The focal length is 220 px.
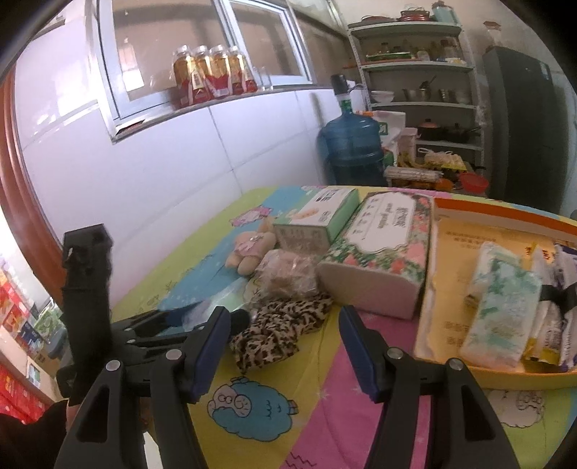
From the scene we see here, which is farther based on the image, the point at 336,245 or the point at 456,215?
the point at 456,215

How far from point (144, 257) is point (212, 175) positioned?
0.832 feet

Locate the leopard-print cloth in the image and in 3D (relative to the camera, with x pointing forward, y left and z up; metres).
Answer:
(281, 325), at (0.163, 0.003, -0.056)

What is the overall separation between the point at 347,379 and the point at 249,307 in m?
0.123

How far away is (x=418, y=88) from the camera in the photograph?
1295mm

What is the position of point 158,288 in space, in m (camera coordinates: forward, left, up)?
(0.322, 0.213, -0.060)

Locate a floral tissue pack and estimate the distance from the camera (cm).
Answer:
[382,249], 16.0 cm

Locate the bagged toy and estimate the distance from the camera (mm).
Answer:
(289, 274), 195 mm

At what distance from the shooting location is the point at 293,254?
0.677ft

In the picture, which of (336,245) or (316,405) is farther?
(336,245)

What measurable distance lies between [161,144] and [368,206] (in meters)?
0.424

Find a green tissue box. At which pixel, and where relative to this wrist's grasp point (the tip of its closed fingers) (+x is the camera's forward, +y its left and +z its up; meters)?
(317,220), offset (0.076, -0.029, 0.066)

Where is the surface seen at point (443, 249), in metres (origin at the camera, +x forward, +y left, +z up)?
(0.207, -0.180, 0.003)

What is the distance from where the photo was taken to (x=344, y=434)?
0.354ft

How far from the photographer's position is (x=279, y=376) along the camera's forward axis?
0.528ft

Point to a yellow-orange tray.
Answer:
(447, 281)

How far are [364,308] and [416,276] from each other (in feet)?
0.198

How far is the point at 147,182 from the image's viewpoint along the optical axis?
14.50 inches

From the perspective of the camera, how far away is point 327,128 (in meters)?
0.864

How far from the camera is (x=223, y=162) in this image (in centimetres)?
51.9

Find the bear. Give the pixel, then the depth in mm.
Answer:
[249, 249], 276 mm

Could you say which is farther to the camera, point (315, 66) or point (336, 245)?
point (315, 66)

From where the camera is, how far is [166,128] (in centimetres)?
37.3
